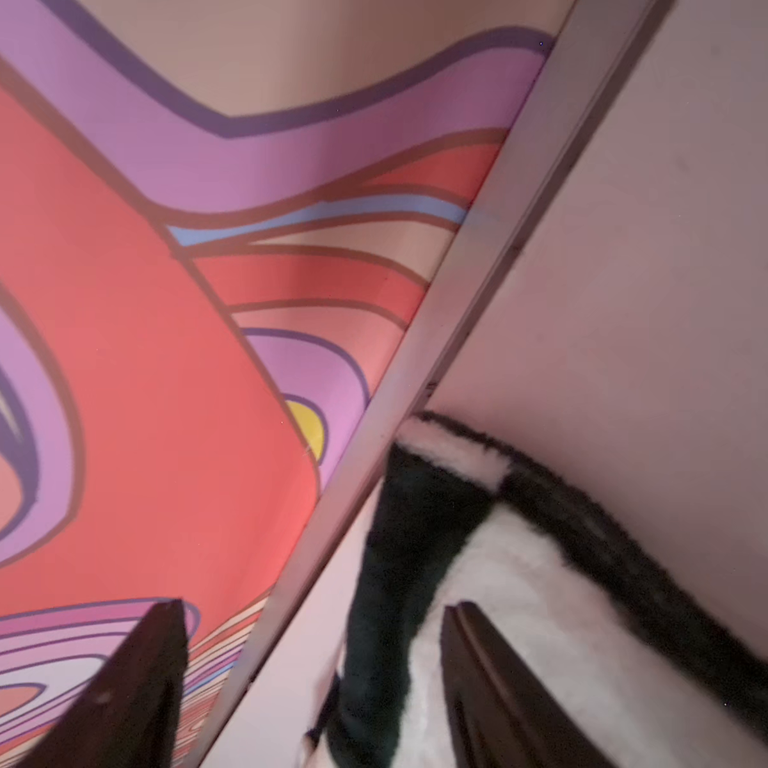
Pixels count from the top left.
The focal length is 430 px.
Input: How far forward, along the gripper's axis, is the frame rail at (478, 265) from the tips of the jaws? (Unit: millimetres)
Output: 84
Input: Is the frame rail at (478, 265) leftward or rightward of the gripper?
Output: right
